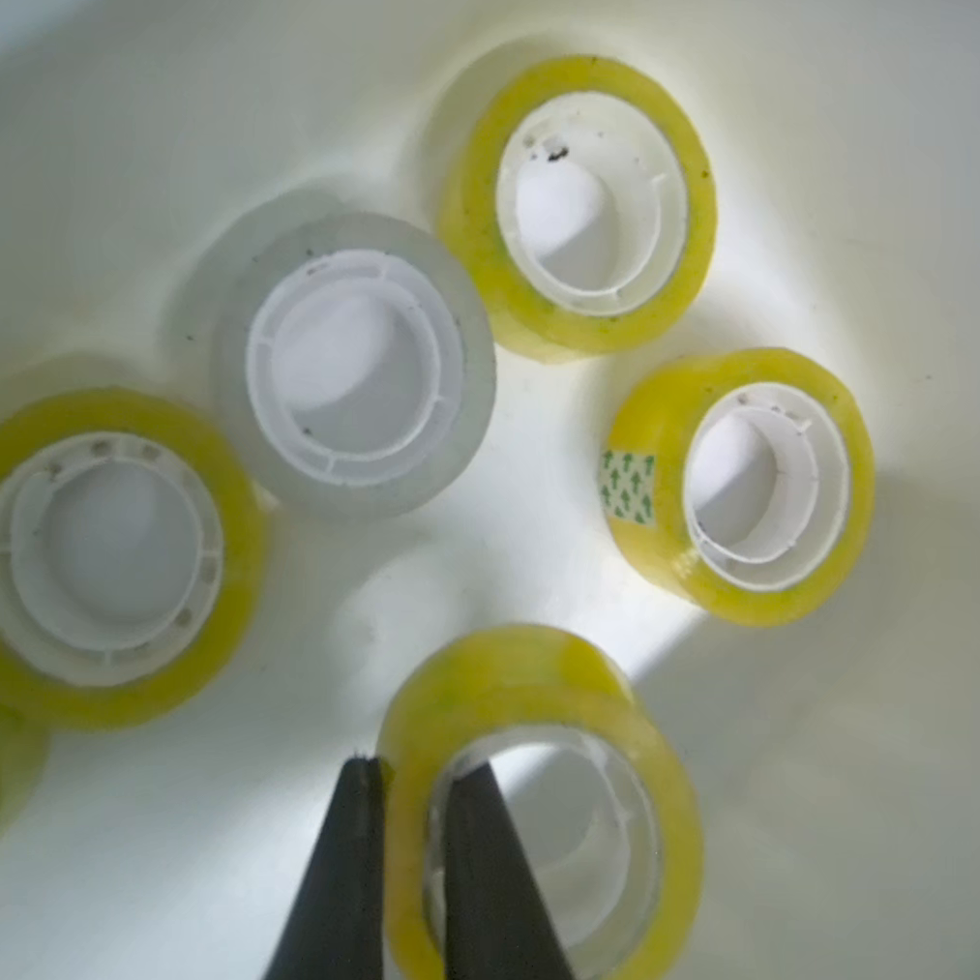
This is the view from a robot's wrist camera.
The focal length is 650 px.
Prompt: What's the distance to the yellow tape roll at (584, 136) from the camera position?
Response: Approximately 4.7 inches.

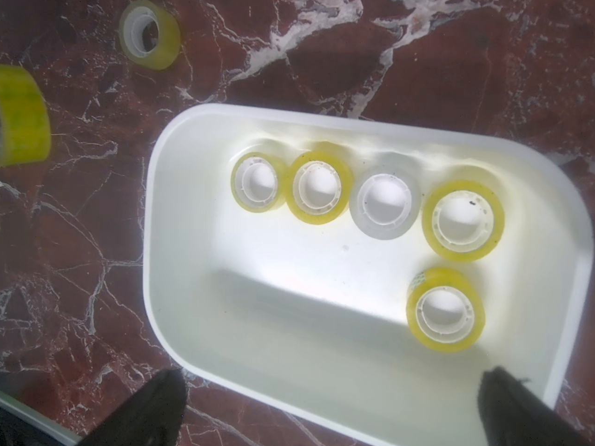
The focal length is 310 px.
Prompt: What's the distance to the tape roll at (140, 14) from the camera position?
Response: Approximately 9.8 inches.

